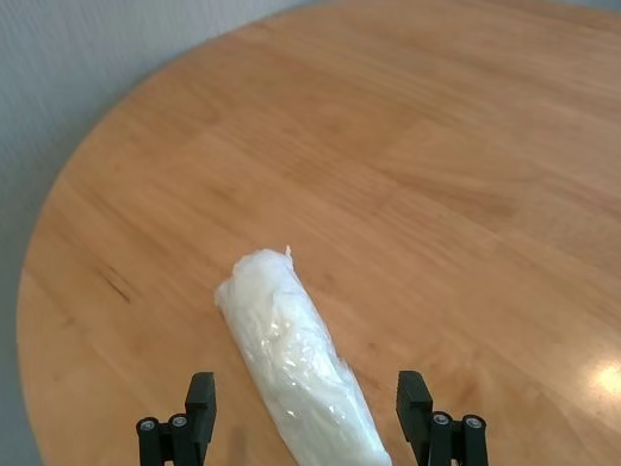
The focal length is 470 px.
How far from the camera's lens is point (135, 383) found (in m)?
0.258

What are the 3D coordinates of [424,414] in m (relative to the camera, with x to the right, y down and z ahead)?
(0.037, 0.058, 0.151)

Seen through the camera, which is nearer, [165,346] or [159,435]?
[159,435]

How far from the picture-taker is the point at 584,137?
1.212 feet

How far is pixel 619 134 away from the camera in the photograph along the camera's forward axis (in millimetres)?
370

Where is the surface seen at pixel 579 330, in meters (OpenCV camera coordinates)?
(0.150, 0.055, 0.269)

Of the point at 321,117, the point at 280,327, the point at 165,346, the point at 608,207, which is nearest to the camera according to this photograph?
the point at 280,327

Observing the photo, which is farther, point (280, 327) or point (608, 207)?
point (608, 207)

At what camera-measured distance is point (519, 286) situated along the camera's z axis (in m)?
0.289

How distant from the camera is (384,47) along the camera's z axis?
0.466 meters

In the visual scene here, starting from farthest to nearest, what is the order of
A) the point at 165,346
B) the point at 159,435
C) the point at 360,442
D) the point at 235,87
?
1. the point at 235,87
2. the point at 165,346
3. the point at 360,442
4. the point at 159,435

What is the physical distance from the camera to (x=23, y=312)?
291mm

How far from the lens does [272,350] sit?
0.224m

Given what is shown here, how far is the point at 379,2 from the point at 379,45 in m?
0.086

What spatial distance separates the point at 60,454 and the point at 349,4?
0.502 m

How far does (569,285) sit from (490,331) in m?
0.060

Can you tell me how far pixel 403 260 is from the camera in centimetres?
30.5

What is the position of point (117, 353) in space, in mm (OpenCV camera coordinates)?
(-116, 72, 270)

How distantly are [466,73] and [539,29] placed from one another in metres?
0.103

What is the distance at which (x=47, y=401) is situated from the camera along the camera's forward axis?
25.2 cm

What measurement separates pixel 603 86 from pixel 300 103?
0.251 metres

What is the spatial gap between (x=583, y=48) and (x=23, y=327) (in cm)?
51.1

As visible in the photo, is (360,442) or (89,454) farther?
(89,454)
